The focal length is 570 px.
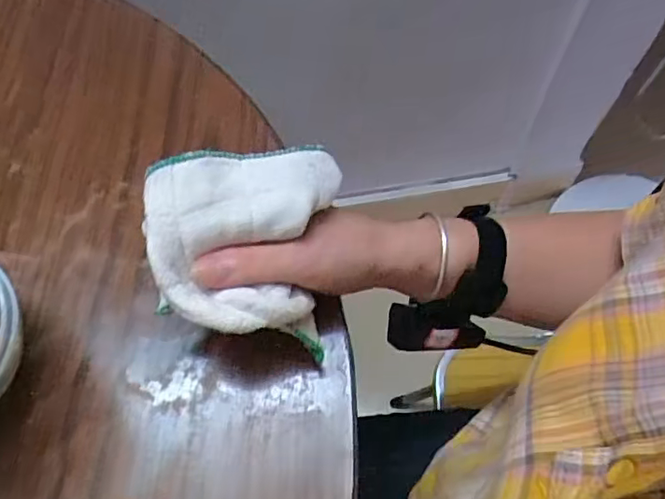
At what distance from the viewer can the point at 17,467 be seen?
32.5cm

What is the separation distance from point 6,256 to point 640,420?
386 mm

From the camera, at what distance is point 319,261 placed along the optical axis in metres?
0.324

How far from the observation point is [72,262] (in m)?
0.388

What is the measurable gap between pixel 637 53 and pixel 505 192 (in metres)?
0.357

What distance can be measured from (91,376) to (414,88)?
636 millimetres

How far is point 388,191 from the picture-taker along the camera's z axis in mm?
1139

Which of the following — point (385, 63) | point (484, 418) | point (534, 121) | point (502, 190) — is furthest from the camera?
point (502, 190)

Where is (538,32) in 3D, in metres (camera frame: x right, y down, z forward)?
(0.278, -0.294, 0.776)

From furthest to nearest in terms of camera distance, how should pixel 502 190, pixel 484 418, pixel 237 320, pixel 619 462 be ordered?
pixel 502 190 > pixel 484 418 > pixel 237 320 > pixel 619 462

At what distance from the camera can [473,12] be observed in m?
0.687

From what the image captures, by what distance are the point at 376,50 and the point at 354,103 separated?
134 millimetres

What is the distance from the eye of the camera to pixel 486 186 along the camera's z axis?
1146mm

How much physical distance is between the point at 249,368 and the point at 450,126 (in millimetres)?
705

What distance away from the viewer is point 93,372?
34.8cm

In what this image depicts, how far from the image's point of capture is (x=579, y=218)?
0.418 metres

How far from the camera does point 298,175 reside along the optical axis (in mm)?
318

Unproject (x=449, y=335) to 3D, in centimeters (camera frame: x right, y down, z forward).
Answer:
(8.6, 6.2, 41.9)

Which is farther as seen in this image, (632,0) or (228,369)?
(632,0)

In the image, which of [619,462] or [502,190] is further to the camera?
[502,190]

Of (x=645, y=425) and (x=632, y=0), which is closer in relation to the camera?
(x=645, y=425)

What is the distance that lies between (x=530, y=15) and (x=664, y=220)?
49.4cm

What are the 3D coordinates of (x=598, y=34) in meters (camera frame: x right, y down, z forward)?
(0.385, -0.312, 0.832)
